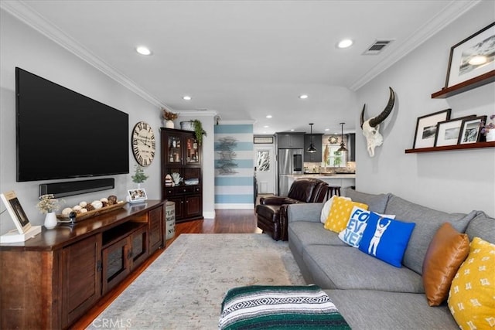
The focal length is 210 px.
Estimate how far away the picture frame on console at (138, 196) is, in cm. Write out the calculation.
Edge pixels: (127, 196), (147, 196)
Actual size ~ 28.8 cm
Size in pixels = 147 - 127 = 20 px
Depth = focal length * actual size / size in pixels = 210 * 28.8 / 20 = 302.4 cm
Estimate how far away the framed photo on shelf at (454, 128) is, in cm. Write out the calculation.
Edge pixels: (434, 146), (476, 115)
Actual size ~ 43.0 cm
Size in pixels = sqrt((476 - 434)**2 + (146 - 115)**2) = 52 px
Depth = focal length * actual size / size in pixels = 210 * 43.0 / 52 = 173.7 cm
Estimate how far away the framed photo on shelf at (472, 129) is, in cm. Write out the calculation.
Edge pixels: (476, 116), (476, 142)
Actual size ~ 19.4 cm
Size in pixels = 142 - 116 = 26 px
Depth = focal length * actual size / size in pixels = 210 * 19.4 / 26 = 156.7 cm
